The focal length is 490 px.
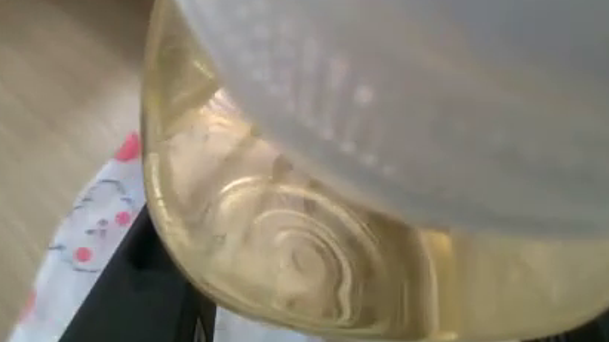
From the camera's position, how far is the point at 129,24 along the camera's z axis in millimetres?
567

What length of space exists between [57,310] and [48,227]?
144 millimetres

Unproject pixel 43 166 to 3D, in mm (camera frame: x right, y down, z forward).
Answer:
(-251, -5, 469)

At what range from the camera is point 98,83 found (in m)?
0.52

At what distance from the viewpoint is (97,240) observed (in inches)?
14.05

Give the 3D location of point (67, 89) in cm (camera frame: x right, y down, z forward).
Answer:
(-25.5, -8.8, 51.9)

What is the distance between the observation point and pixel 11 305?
1.310 feet

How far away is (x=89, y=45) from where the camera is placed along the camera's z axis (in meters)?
0.55

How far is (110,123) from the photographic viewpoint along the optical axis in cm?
49.1

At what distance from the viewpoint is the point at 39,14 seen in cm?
59.0

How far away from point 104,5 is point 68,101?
154mm

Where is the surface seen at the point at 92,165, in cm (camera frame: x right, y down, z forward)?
(-20.2, -0.6, 46.6)

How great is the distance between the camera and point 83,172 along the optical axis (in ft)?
1.51

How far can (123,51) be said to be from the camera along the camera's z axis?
545 millimetres

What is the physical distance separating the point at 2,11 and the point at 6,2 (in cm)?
1.2
